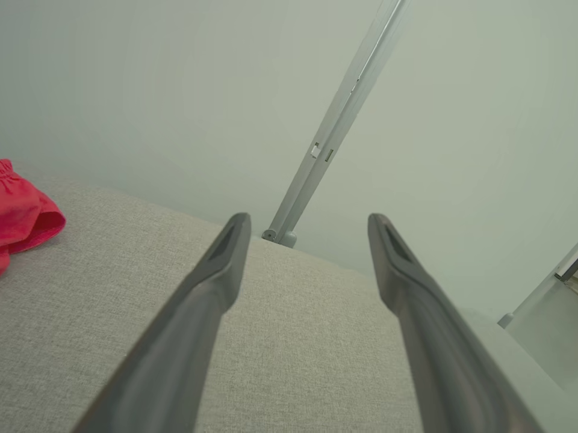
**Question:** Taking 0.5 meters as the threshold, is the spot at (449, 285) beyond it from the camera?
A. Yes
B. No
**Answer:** A

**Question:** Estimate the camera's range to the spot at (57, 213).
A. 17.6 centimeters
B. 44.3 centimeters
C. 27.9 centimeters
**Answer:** C

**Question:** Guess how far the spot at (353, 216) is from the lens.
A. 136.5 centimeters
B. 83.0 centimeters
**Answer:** B

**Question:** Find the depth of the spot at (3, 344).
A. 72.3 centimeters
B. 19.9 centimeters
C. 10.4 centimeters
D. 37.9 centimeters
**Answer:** B

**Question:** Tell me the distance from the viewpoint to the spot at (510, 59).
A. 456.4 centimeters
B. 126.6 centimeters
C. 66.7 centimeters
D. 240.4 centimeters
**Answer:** C

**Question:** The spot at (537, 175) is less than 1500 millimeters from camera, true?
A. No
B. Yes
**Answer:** B

